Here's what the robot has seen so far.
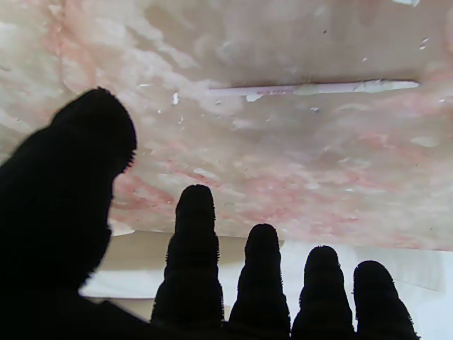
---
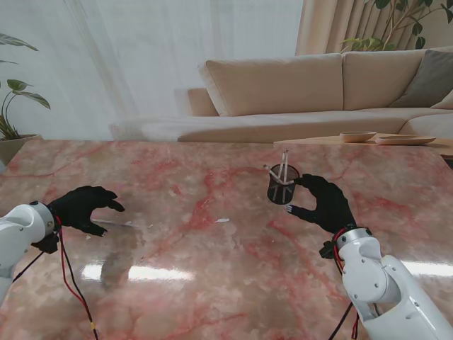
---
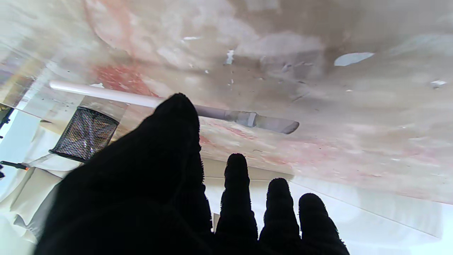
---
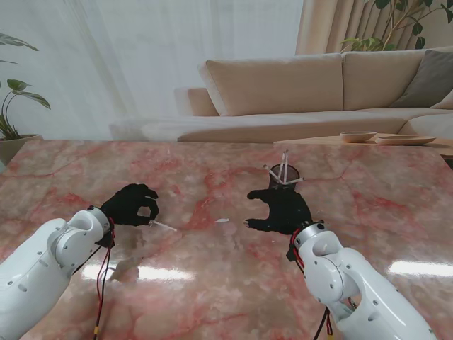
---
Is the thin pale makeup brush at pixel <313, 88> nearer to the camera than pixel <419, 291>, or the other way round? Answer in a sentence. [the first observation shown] That would be the thin pale makeup brush at pixel <313, 88>.
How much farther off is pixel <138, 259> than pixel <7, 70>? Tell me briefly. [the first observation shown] By about 0.348 m.
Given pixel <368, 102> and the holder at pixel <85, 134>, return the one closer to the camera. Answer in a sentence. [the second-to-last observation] Pixel <368, 102> is closest.
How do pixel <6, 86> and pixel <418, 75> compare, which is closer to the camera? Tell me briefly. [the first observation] Pixel <418, 75>, I think.
